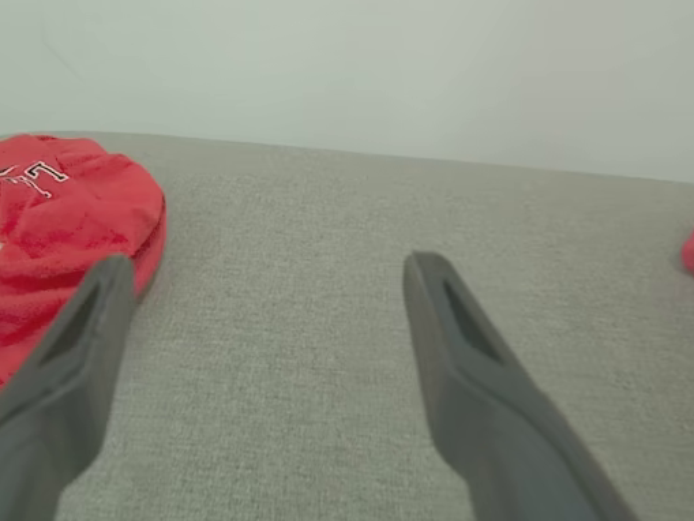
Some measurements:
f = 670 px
Along the camera's viewing axis, pixel [167, 379] is 26.2 cm out.
As the crow flies, pixel [210, 152] to pixel [629, 56] is 40.2 cm.
In the depth comparison of pixel [210, 152] and pixel [70, 89], the closer one is pixel [210, 152].
The actual distance between pixel [70, 89] and pixel [152, 19] is close to 11.4 cm.
Measured from the camera, pixel [126, 187] is 32.2 cm away.
